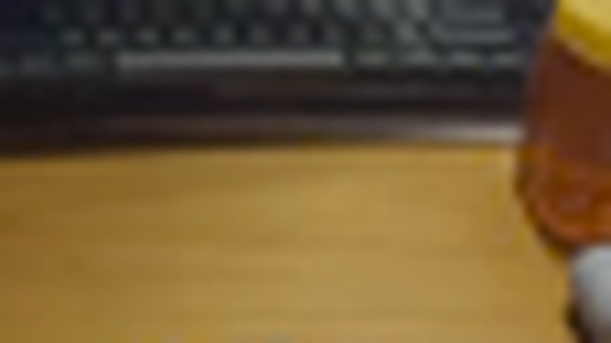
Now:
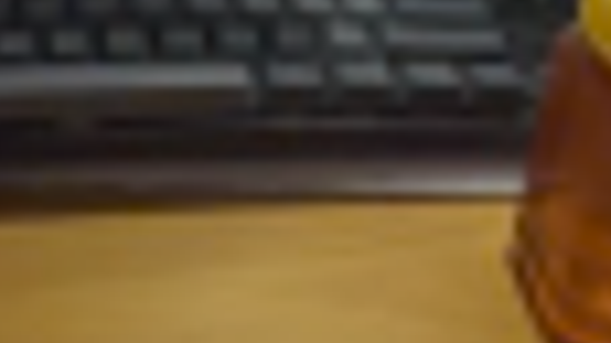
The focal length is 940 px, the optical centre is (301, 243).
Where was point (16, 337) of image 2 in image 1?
[195, 220]
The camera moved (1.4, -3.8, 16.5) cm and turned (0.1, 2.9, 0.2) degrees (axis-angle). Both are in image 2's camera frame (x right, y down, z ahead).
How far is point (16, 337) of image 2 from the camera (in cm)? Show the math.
Same point in image 1: (195, 220)
Lens distortion: too large to triangulate
Depth: about 27.5 cm
